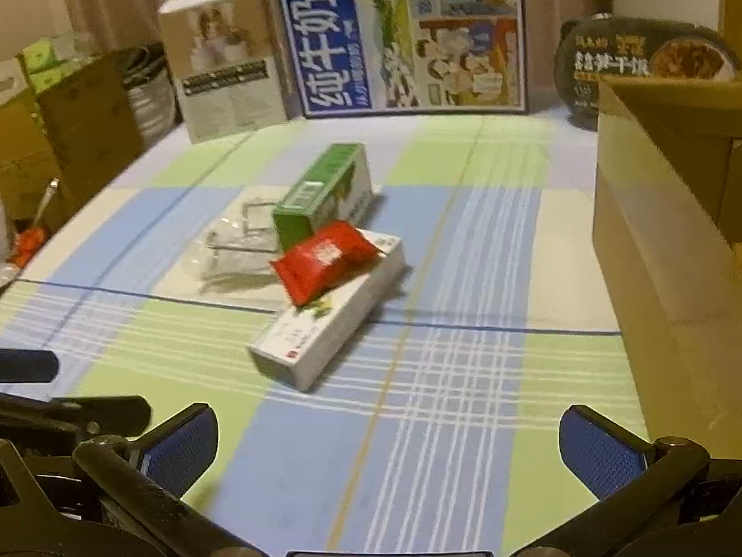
Question: Once the photo is flipped left to right, which side of the frame holds the cardboard box at pixel x=700, y=166, right or left?
Answer: left

Question: Before grasping, the arm should get the cardboard box at pixel x=700, y=166 into the image centre. Should the camera yaw left or right?
Answer: right

